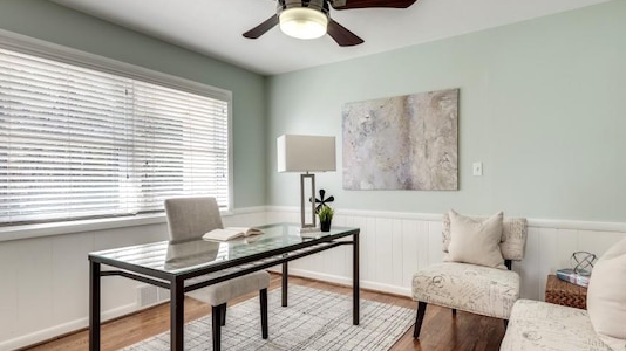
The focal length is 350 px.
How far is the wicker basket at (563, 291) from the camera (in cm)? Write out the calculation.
Edges: (545, 287), (586, 295)
Actual span ≈ 25.8 cm
Span in pixels = √((586 − 545)² + (295 − 287)²) = 42 px
Distance from the camera = focal length × actual span / span in pixels = 350 × 25.8 / 42 = 215.0 cm
